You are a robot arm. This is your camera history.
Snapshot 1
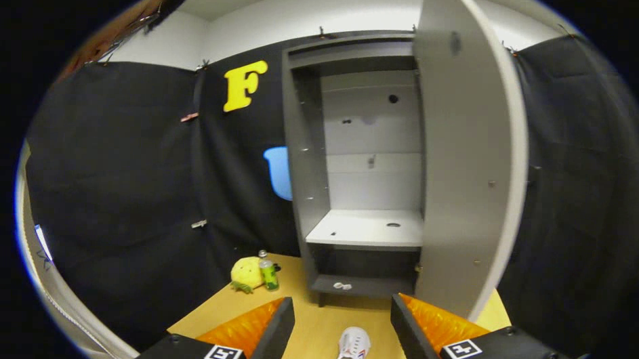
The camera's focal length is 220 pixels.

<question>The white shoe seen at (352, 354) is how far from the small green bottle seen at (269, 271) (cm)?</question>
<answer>Straight line: 45.3cm.</answer>
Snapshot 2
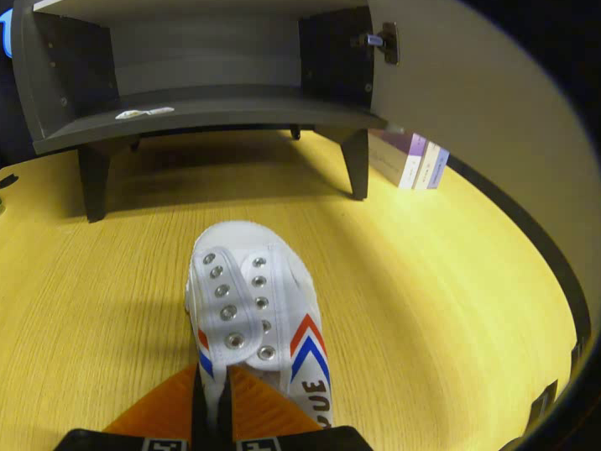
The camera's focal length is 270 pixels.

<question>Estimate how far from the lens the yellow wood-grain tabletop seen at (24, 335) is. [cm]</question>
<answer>11.3cm or so.</answer>
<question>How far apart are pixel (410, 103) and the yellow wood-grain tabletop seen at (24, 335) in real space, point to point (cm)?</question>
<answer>Just about 38.9cm.</answer>
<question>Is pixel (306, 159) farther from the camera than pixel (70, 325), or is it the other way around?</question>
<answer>Pixel (306, 159) lies farther out.</answer>
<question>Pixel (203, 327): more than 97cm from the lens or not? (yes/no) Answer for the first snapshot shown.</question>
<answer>No.</answer>
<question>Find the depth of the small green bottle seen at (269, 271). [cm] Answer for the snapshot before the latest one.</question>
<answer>Roughly 72.1cm from the viewpoint.</answer>
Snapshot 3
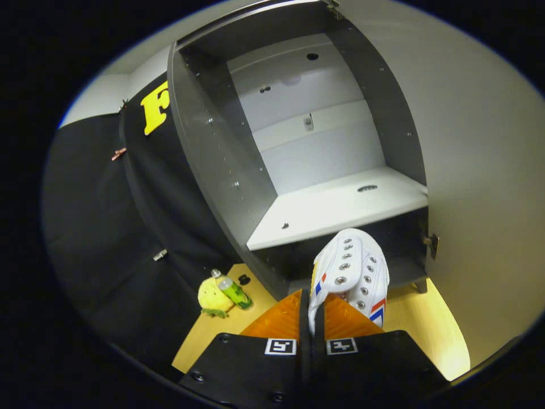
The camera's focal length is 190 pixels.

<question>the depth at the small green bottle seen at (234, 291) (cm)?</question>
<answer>Its depth is about 47.6cm.</answer>
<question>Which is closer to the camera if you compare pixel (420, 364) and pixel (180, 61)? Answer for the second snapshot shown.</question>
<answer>The nearer one is pixel (420, 364).</answer>
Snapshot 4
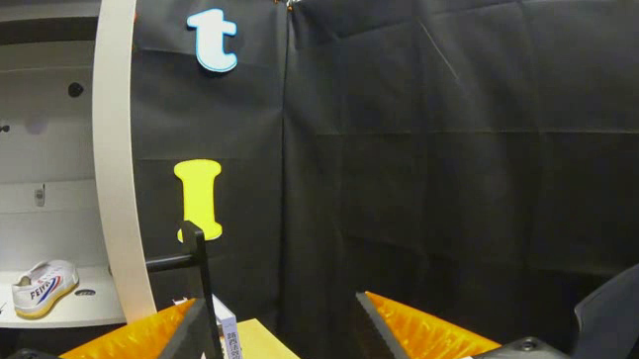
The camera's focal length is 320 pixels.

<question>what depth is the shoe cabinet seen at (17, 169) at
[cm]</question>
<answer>The depth is 46.6cm.</answer>
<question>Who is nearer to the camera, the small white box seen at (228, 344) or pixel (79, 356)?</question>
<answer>Pixel (79, 356) is the nearer one.</answer>
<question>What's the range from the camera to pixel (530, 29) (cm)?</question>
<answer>55.5cm or so.</answer>
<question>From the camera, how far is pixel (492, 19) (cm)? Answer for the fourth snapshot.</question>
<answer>Looks like 61.3cm.</answer>
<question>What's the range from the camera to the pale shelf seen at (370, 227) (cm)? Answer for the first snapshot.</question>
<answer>I'd estimate 61.8cm.</answer>
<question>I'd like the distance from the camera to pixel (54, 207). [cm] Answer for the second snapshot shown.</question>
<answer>Roughly 25.3cm from the viewpoint.</answer>
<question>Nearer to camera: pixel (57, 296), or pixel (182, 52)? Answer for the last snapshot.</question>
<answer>I'd say pixel (57, 296).</answer>
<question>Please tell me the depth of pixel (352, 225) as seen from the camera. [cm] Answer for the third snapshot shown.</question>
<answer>I'd say 24.5cm.</answer>
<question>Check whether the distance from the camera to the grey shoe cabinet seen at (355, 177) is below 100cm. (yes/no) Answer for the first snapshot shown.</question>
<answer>Yes.</answer>
